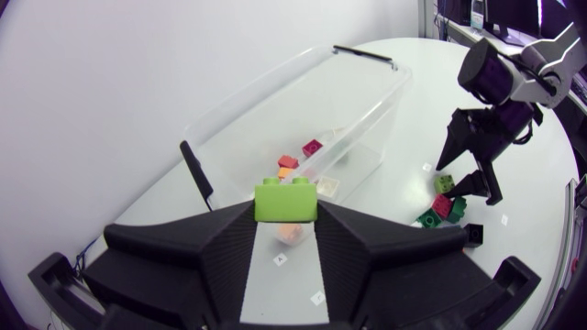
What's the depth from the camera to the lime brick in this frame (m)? It's roughly 0.101 metres from the lens.
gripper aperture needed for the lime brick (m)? Just about 0.020 metres.
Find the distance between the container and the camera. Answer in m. Looks like 0.296 metres.
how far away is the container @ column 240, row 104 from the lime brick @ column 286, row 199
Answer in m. My estimate is 0.225 metres.
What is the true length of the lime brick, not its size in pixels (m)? About 0.032 metres.
